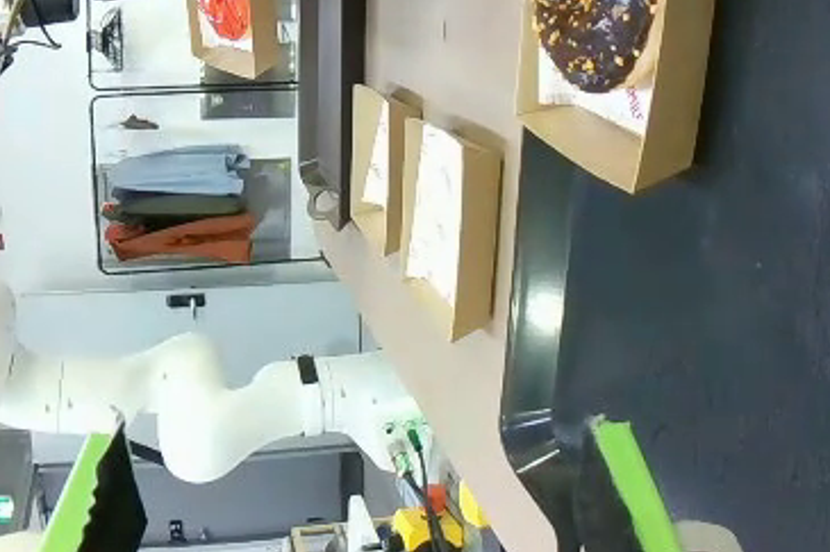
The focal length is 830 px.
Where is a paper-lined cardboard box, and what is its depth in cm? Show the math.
Location: (451, 173)
Edge pixels: (442, 327), (454, 135)
Size in pixels = √((454 - 442)² + (327 - 135)²) = 192 px
Physical size ≈ 14.8 cm
Depth = focal length · physical size / size in pixels = 830 · 14.8 / 192 = 64.0 cm
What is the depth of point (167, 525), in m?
4.810
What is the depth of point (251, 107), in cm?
443.0
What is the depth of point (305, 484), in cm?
488.8
